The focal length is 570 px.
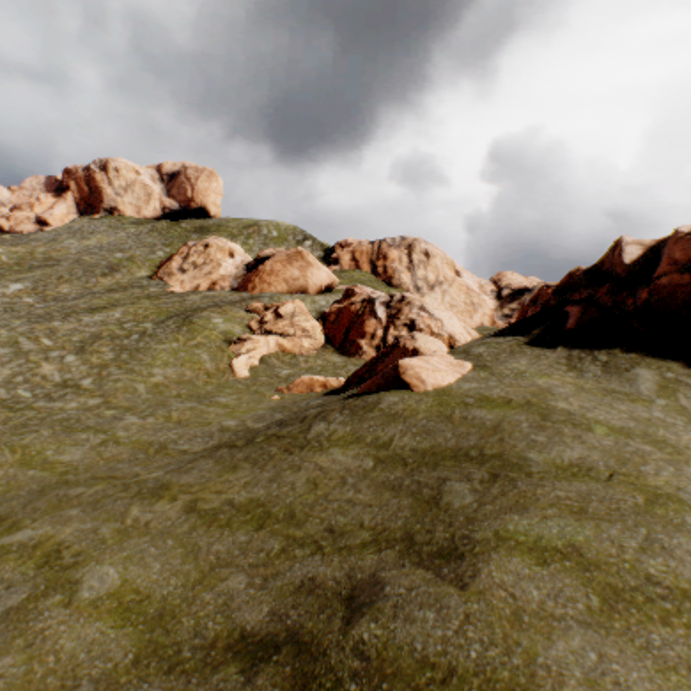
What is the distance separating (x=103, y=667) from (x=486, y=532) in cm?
662

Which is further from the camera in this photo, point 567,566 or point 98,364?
point 98,364

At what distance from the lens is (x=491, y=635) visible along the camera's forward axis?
792 centimetres

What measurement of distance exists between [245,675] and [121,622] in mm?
3209

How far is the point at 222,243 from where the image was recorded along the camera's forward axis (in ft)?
211

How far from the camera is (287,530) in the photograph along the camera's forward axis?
492 inches

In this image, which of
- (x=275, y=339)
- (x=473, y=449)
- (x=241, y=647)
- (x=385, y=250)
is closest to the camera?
(x=241, y=647)

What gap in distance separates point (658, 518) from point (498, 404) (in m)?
6.46

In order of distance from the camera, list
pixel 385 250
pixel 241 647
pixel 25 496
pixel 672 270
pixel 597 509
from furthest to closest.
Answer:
pixel 385 250 > pixel 672 270 > pixel 25 496 > pixel 597 509 > pixel 241 647

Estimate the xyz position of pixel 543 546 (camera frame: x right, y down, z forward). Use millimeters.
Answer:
(3249, 3267, 9772)

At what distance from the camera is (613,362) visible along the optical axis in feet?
64.8

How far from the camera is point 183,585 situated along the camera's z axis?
11257mm

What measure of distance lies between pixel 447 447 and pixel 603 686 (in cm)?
777

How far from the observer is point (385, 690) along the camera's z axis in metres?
7.45

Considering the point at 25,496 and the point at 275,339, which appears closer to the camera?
the point at 25,496

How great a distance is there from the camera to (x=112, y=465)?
18.8 m

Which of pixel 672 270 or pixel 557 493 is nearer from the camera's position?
pixel 557 493

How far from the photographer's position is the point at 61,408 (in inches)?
1067

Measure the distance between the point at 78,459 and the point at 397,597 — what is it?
14.2 m

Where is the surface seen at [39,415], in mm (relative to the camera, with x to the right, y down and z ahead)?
(-13878, 3080, 26018)

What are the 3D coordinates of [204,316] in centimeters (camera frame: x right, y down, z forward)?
(-1048, -229, 4195)

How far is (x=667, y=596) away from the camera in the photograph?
852cm

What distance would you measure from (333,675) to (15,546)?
882 cm
